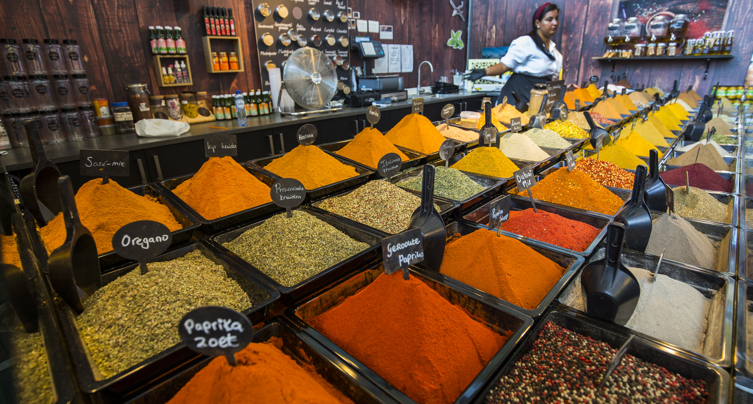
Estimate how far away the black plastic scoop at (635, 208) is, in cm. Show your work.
Edge pixels: (637, 166), (644, 251)
True size ≈ 25.9 cm
Size in pixels = √((644 − 637)² + (251 − 166)²) = 85 px
Focal length ≈ 370 px
Depth = focal length × true size / size in pixels = 370 × 25.9 / 85 = 112.7 cm
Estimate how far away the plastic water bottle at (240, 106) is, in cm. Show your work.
Edge pixels: (238, 90), (243, 126)
True size ≈ 30.7 cm
Size in pixels = √((243 − 238)² + (126 − 90)²) = 36 px
Depth = focal length × true size / size in pixels = 370 × 30.7 / 36 = 315.5 cm
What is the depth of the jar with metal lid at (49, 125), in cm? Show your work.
Edge pixels: (52, 110), (52, 144)
True size ≈ 22.8 cm
Size in pixels = 144 − 110 = 34 px
Depth = focal length × true size / size in pixels = 370 × 22.8 / 34 = 248.1 cm
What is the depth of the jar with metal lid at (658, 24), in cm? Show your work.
Edge pixels: (646, 26), (668, 26)
True size ≈ 27.7 cm
Size in pixels = 668 − 646 = 22 px
Depth = focal length × true size / size in pixels = 370 × 27.7 / 22 = 465.9 cm
